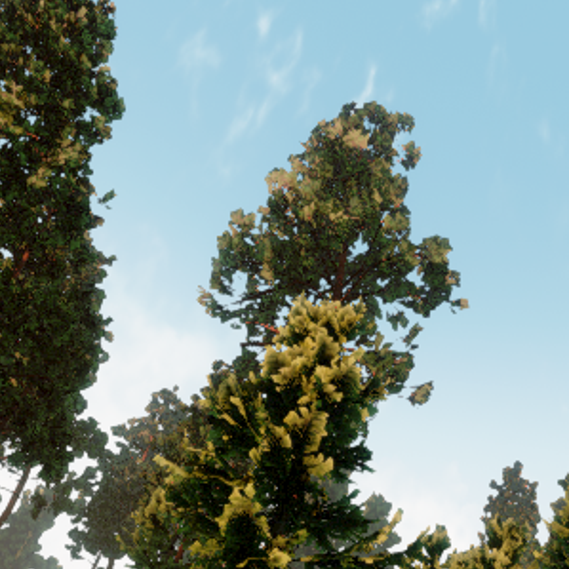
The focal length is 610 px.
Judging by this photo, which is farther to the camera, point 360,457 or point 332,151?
point 332,151

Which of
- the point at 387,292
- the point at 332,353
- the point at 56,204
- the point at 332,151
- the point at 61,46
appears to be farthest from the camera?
the point at 332,151

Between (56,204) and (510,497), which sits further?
(510,497)

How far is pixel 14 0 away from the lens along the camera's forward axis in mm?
33052

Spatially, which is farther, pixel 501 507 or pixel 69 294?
pixel 501 507

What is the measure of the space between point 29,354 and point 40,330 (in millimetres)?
4398

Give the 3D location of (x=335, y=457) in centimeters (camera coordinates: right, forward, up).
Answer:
(140, 1571, -467)

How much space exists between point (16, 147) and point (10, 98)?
2.53 metres

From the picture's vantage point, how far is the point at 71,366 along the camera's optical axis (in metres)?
41.6

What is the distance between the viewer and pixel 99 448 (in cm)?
7026

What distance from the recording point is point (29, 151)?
29245 millimetres

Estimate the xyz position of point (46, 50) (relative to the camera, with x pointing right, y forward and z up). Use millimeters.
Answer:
(-10992, 34857, 10702)

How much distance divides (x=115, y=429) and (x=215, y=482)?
71484mm

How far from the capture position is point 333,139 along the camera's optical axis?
6101 cm

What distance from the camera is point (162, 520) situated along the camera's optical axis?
133 feet

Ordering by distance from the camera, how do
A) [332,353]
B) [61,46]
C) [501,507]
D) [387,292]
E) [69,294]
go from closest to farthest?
1. [332,353]
2. [61,46]
3. [69,294]
4. [387,292]
5. [501,507]

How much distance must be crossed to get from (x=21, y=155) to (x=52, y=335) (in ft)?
43.3

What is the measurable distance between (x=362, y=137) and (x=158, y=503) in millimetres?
37146

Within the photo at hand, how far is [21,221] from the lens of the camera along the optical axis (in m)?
34.2

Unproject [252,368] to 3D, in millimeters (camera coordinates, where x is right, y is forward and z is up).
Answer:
(-2670, 57350, -8160)

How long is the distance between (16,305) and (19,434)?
8.21m

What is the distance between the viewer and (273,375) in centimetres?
1382

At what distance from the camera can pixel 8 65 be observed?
34.0 m
